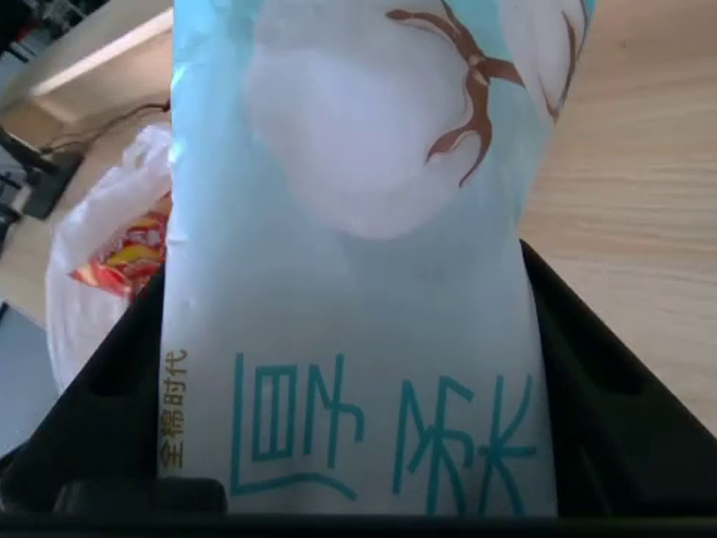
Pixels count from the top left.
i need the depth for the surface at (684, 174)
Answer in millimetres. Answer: 314 millimetres
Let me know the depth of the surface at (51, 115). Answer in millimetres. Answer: 1070 millimetres
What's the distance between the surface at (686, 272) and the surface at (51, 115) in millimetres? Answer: 1242 millimetres
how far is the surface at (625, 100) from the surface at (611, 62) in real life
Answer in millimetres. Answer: 42 millimetres
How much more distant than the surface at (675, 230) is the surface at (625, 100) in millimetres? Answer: 57 millimetres
